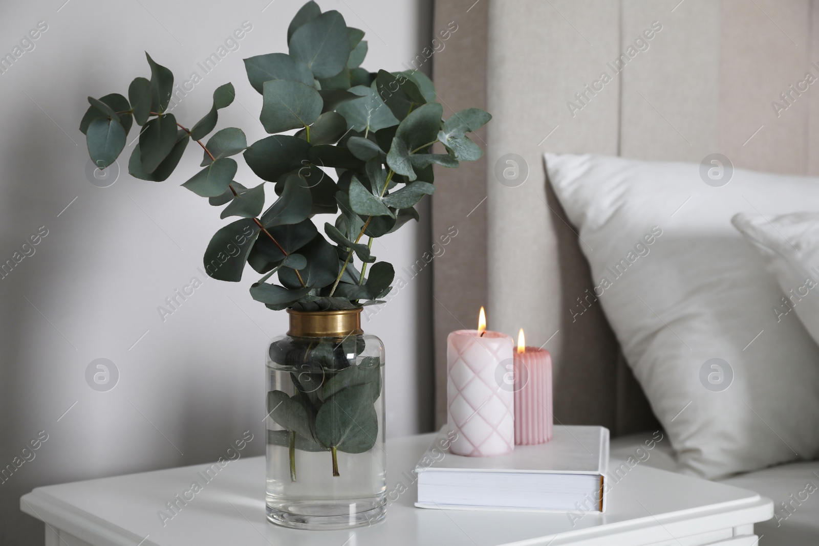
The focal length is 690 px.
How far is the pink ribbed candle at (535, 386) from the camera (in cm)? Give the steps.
Edge pixels: (522, 328), (523, 445)
Physical size ~ 14.5 cm
Apparent size = sqrt((523 - 522)**2 + (445 - 328)**2) = 117 px
Distance = focal length * physical size / apparent size = 690 * 14.5 / 117 = 85.5 cm
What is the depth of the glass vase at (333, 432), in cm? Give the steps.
Edge pixels: (327, 311), (325, 529)
Physical size ~ 21.2 cm
Apparent size = sqrt((327 - 325)**2 + (529 - 311)**2) = 218 px
Distance = focal length * physical size / apparent size = 690 * 21.2 / 218 = 67.1 cm
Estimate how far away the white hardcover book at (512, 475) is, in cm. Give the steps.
Edge pixels: (414, 469), (608, 469)
Physical size ~ 20.4 cm
Apparent size = 608 - 414 = 194 px
Distance = focal length * physical size / apparent size = 690 * 20.4 / 194 = 72.6 cm
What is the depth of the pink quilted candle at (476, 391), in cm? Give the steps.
Edge pixels: (481, 307), (483, 456)
Physical size ~ 17.1 cm
Apparent size = sqrt((483 - 481)**2 + (456 - 307)**2) = 149 px
Distance = focal length * physical size / apparent size = 690 * 17.1 / 149 = 79.2 cm
